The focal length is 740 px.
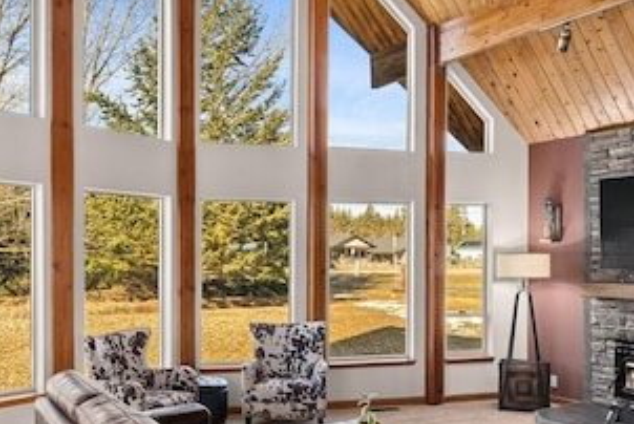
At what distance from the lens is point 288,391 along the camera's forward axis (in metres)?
6.32

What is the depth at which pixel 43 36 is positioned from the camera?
5736 millimetres

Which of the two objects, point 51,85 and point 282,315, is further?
point 282,315

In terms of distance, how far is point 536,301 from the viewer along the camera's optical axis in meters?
8.09

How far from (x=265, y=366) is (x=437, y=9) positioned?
3881 millimetres

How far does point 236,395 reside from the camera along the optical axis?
698 centimetres

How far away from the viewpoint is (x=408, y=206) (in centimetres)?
771

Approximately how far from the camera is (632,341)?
6437mm

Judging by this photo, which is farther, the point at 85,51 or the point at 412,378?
the point at 412,378

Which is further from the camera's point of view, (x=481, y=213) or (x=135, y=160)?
(x=481, y=213)

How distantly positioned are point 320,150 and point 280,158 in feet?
1.33

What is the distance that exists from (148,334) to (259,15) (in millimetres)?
3253

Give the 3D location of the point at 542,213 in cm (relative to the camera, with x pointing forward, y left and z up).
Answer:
(800, -241, -1)

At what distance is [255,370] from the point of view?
6532 millimetres

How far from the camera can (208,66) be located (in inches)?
276

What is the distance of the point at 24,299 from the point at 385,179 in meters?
3.64

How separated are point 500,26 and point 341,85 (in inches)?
65.9

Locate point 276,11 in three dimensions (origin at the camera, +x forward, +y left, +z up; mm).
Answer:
(7280, 406, 1979)

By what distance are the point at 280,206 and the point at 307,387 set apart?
5.90 feet

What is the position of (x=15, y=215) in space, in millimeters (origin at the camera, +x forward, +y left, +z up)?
(5649, 2311, -22)

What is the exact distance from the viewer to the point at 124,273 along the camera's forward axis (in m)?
6.46
